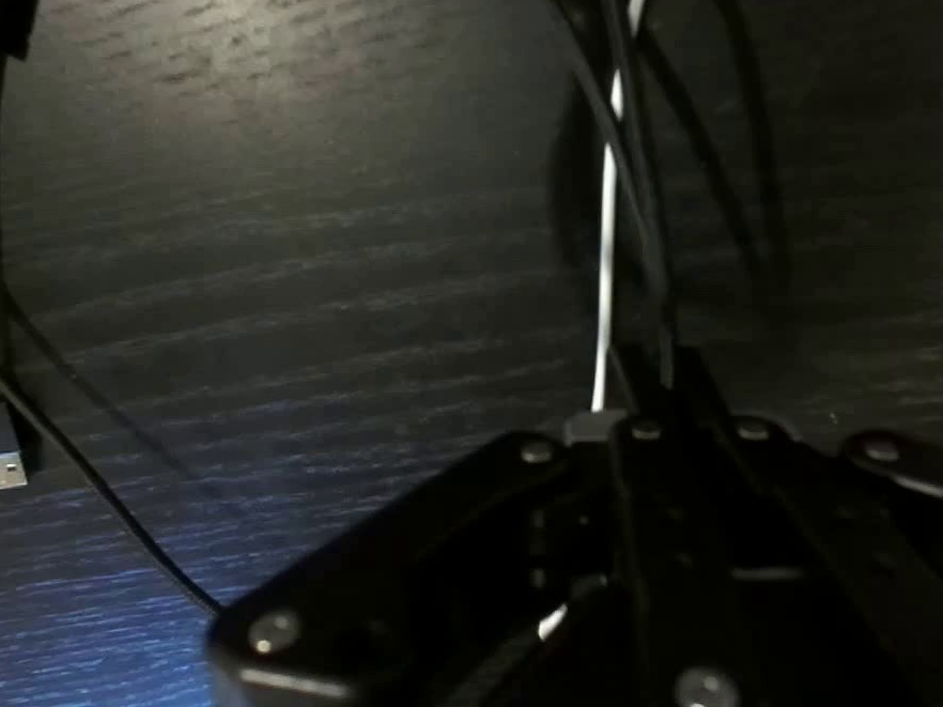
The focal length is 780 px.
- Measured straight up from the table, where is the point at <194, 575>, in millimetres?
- 0 mm.
